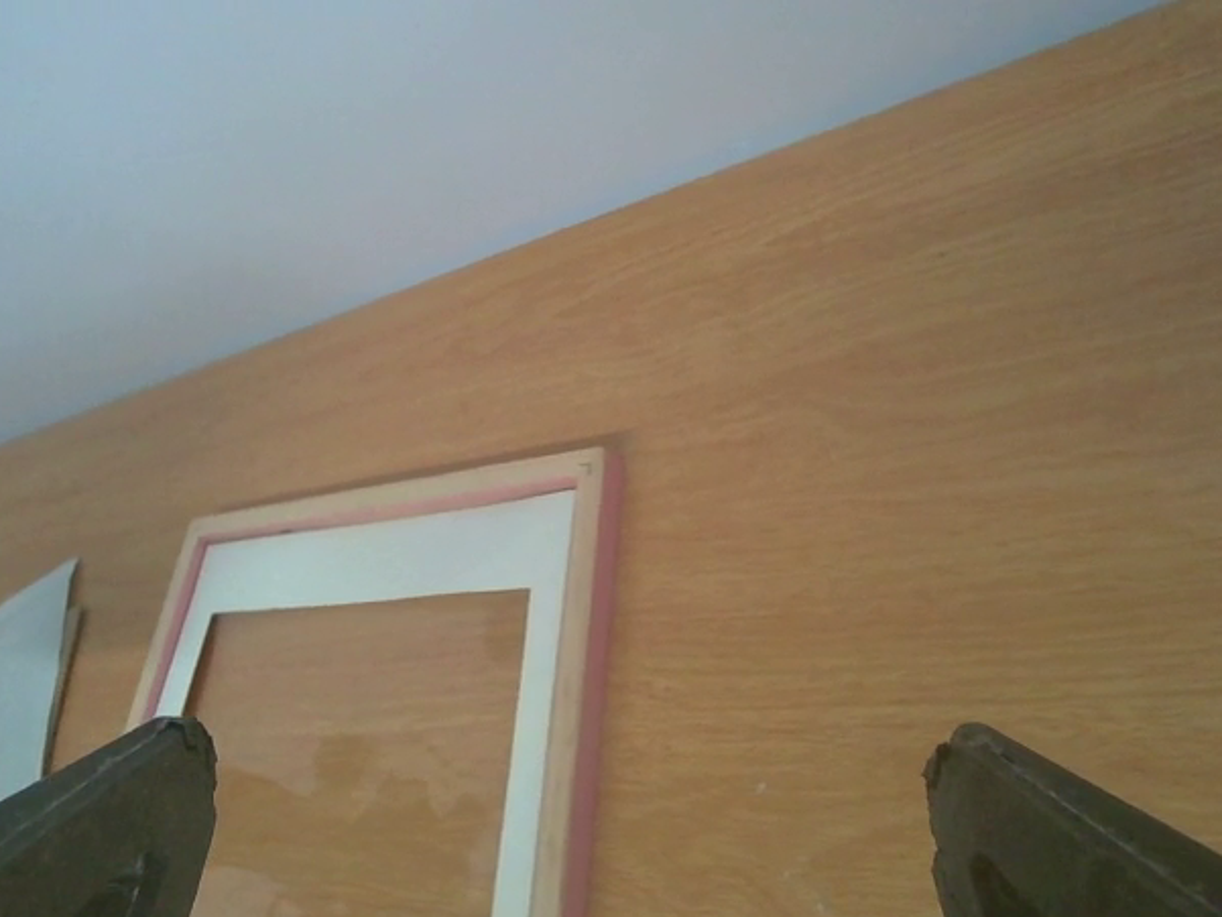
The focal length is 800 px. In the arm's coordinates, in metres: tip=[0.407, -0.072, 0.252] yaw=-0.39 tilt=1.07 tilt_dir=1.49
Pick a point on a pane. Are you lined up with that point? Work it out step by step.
Pane: at (356, 720)
Going straight down, the gripper lands at: (906, 890)
Offset right in the image ≈ -0.266 m
Offset up in the image ≈ 0.091 m
Image right, in the arm's axes = (cos(yaw), sin(yaw)) = (cos(-0.39), sin(-0.39)) = (0.925, -0.380)
Image up, in the arm's axes = (-sin(yaw), cos(yaw)) = (0.380, 0.925)
Move = offset right × image right + offset up × image up = -0.266 × (0.925, -0.380) + 0.091 × (0.380, 0.925) = (-0.211, 0.185) m
New position = tip + move = (0.407, -0.072) + (-0.211, 0.185) = (0.196, 0.113) m
Distance to move = √((-0.211)² + 0.185²) = 0.281 m
Lined up (within 0.02 m)? 0.281 ≥ 0.02, so no
